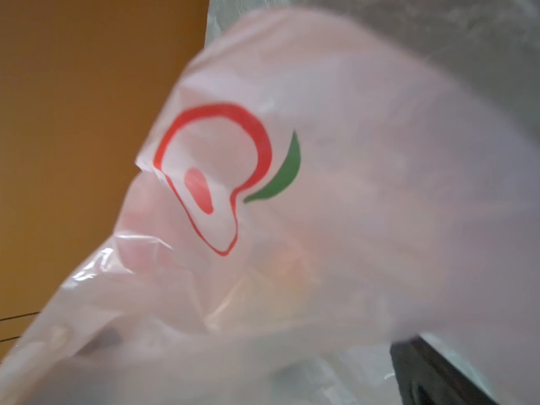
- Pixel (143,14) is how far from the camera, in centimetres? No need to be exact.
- 40 cm
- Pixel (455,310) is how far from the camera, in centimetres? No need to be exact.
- 16 cm
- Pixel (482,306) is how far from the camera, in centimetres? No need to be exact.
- 15 cm
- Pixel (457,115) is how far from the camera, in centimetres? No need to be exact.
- 15 cm
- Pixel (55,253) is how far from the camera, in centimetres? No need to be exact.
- 42 cm
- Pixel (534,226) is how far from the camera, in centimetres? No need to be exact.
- 13 cm
